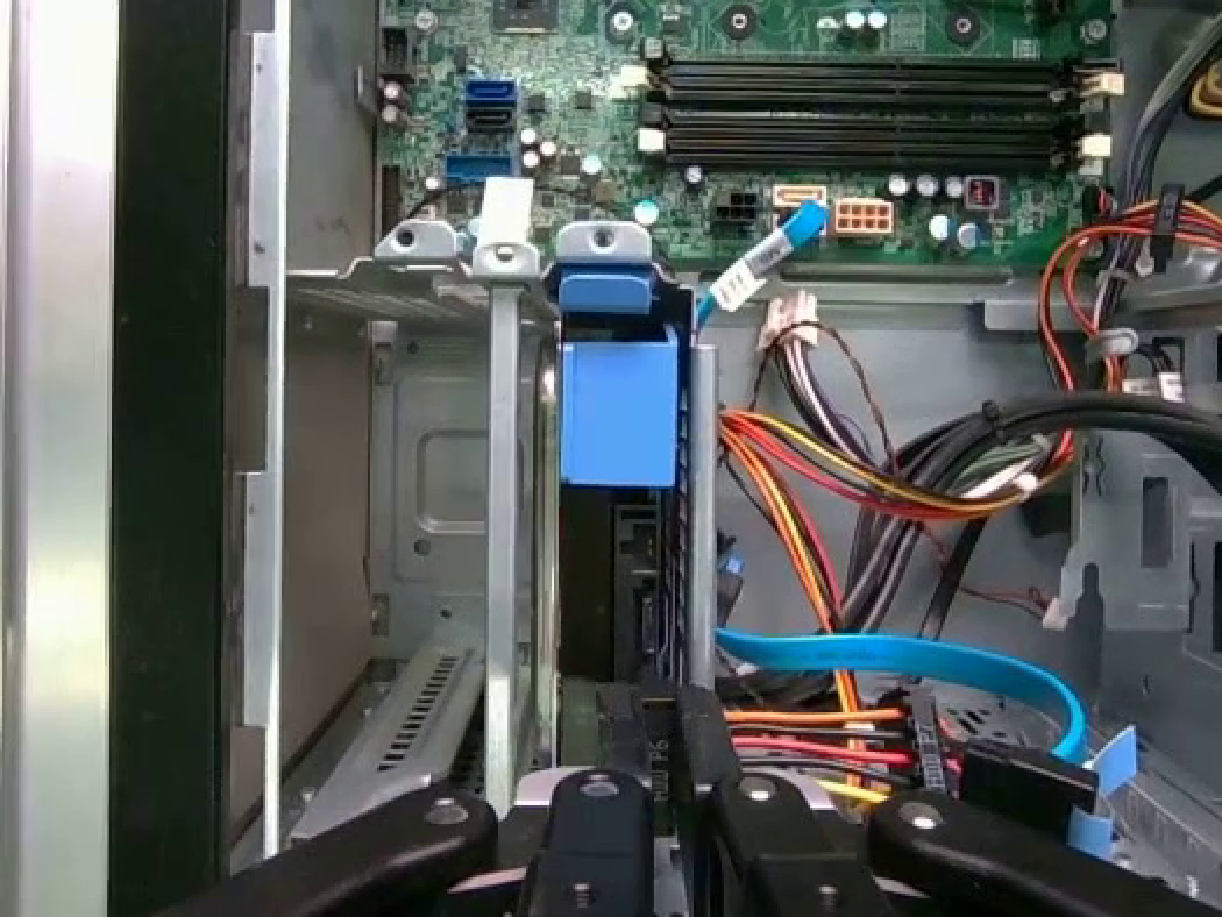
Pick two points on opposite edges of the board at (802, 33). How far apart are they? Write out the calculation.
Physical size ≈ 24.0 cm
Edges: (387, 33), (1111, 33)
Apparent size = 1111 - 387 = 724 px
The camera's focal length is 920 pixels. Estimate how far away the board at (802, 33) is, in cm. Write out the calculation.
Distance from the camera = focal length * physical size / apparent size = 920 * 24.0 / 724 = 30.5 cm
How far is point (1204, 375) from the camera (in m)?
0.259
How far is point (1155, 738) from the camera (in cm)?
27.9
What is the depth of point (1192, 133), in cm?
31.5
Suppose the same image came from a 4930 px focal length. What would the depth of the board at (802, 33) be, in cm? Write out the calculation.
Distance from the camera = focal length * physical size / apparent size = 4930 * 24.0 / 724 = 163.4 cm
